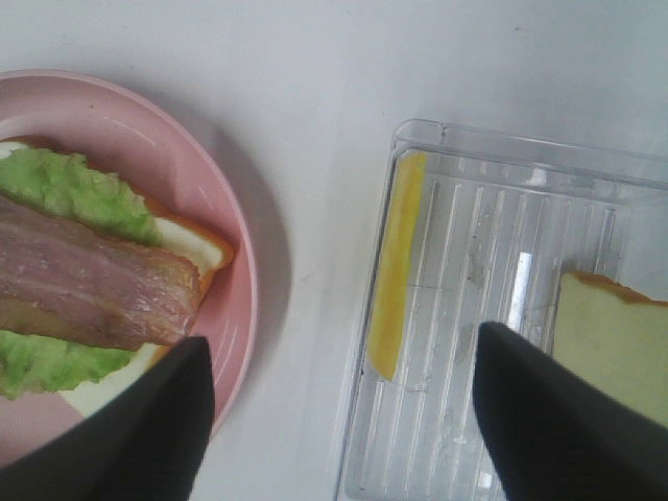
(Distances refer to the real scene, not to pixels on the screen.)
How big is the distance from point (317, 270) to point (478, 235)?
8.4 centimetres

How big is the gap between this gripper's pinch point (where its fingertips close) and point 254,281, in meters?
0.123

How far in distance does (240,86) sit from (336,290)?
11.5 cm

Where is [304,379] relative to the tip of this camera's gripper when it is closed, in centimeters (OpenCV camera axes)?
(-1.5, 4.5, 15.0)

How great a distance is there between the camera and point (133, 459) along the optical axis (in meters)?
0.077

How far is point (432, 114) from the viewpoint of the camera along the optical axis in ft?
0.867

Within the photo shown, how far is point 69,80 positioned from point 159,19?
0.057m

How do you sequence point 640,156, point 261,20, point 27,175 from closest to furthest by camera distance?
point 640,156
point 27,175
point 261,20

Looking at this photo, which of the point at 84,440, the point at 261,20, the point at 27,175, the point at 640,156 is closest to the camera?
the point at 84,440

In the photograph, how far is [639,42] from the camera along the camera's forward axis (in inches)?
10.22

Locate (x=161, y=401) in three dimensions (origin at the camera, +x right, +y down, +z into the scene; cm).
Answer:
(-2.9, 2.9, 8.9)

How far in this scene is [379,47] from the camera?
26.4 centimetres

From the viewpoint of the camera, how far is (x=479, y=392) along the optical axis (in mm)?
116

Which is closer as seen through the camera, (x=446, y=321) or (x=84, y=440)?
(x=84, y=440)

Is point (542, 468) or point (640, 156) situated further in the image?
point (640, 156)

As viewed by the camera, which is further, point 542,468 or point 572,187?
point 572,187

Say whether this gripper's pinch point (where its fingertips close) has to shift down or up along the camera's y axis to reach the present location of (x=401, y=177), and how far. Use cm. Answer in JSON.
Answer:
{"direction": "up", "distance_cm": 5.2}

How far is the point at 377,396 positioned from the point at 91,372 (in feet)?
0.454

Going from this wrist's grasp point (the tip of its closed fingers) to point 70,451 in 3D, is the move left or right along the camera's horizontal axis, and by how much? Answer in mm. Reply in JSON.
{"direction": "left", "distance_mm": 37}

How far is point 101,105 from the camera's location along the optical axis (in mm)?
253

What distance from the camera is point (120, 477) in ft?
0.238

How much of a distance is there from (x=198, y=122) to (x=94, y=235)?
7.6 centimetres

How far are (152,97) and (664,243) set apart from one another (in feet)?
0.879

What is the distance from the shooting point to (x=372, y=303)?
10.53 inches

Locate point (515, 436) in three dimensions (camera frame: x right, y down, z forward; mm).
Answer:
(34, 38, 99)

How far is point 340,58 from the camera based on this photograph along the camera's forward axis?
264 millimetres

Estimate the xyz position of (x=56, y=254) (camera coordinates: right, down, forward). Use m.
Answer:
(-0.125, 0.010, 0.238)
